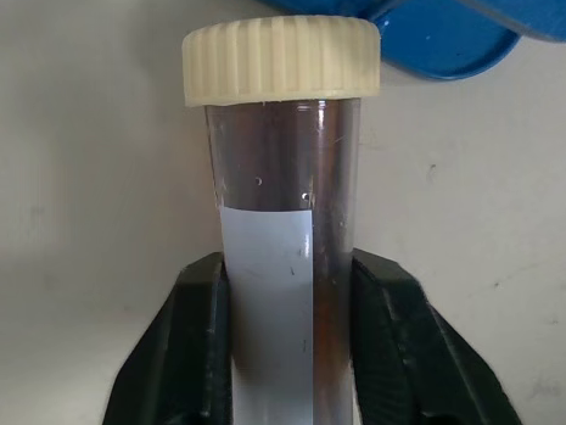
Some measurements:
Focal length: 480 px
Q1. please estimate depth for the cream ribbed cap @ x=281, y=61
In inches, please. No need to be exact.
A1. Around 3 in.

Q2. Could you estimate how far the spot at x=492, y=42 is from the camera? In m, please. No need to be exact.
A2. About 0.11 m.

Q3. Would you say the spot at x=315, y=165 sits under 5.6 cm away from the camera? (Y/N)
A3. N

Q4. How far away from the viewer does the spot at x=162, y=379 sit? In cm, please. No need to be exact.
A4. About 6 cm.

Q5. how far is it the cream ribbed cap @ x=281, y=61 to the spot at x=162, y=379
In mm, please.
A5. My estimate is 48 mm.

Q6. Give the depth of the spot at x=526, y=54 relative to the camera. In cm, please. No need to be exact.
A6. Around 11 cm.

